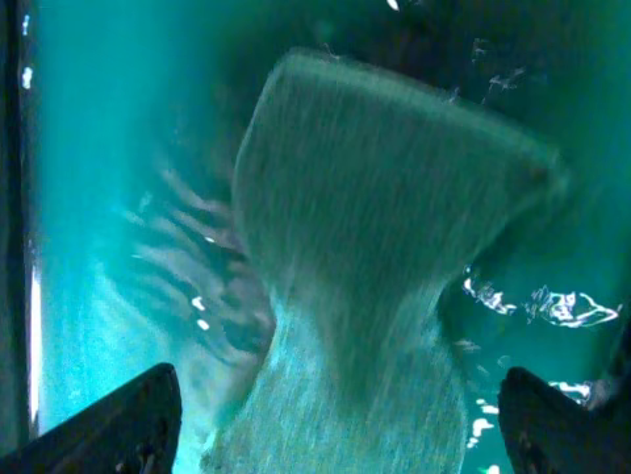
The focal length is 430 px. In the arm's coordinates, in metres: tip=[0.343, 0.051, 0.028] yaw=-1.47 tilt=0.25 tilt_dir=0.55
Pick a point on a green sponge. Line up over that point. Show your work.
Green sponge: at (387, 177)
Where the gripper would land: (340, 366)
Gap right in the picture ≈ 0.010 m
Gap up in the picture ≈ 0.046 m
Picture right, in the arm's axes = (cos(yaw), sin(yaw)) = (cos(-1.47), sin(-1.47)) = (0.101, -0.995)
Picture up, in the arm's axes = (-sin(yaw), cos(yaw)) = (0.995, 0.101)
Move = gap right · picture right + gap up · picture up = 0.010 · (0.101, -0.995) + 0.046 · (0.995, 0.101) = (0.047, -0.005) m
New position = tip + move = (0.343, 0.051) + (0.047, -0.005) = (0.390, 0.046) m
Length of the move = √(0.047² + (-0.005)²) = 0.047 m
Lined up to begin with (within 0.02 m)? 0.047 ≥ 0.02, so no
